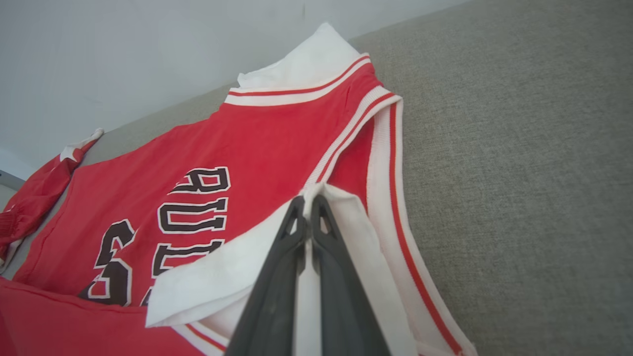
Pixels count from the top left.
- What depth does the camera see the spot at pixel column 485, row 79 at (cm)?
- Roughly 16.3 cm
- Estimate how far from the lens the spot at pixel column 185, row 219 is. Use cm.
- Roughly 18.4 cm
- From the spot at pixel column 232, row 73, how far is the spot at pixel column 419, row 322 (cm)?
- Roughly 50.0 cm
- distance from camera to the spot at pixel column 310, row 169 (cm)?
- Roughly 16.3 cm
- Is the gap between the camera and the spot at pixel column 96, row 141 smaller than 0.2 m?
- No
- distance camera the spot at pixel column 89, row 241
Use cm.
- Roughly 22.3 cm
